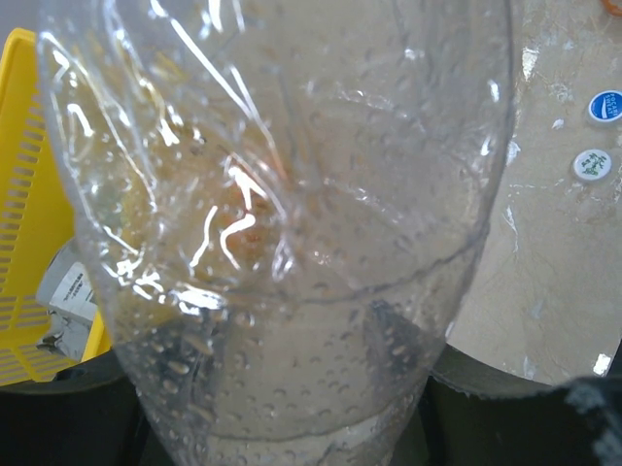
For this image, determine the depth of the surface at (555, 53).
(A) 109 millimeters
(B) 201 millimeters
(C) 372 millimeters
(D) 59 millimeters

C

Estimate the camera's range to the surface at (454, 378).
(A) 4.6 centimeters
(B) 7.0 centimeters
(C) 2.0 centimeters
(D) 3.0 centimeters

B

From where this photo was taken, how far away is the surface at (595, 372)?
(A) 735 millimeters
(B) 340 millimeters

B

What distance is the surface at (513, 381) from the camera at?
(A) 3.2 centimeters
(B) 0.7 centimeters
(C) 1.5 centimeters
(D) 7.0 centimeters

D

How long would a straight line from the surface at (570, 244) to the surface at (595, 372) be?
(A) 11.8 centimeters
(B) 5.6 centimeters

A

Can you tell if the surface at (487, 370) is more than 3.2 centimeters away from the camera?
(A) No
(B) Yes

B

